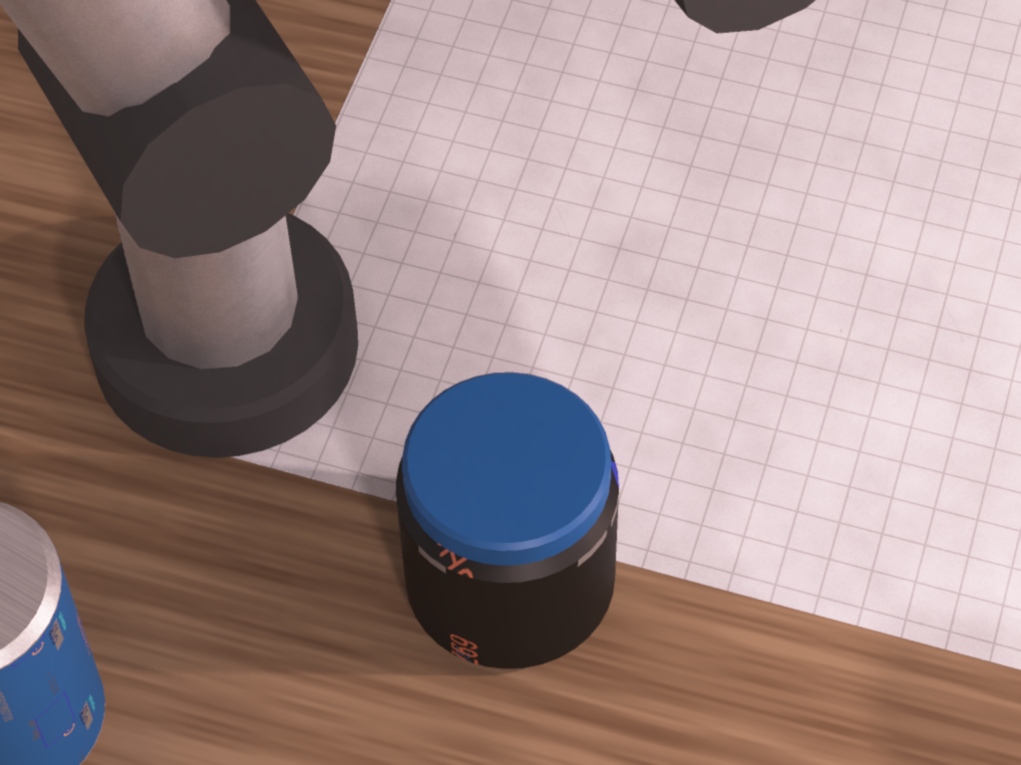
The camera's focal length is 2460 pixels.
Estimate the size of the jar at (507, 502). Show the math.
True span: about 11.8 cm
Opposite edges: (507, 373), (507, 668)
Span in pixels = 668 - 373 = 295 px
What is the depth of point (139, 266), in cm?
95.8
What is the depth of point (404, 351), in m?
1.05
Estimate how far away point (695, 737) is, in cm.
94.7
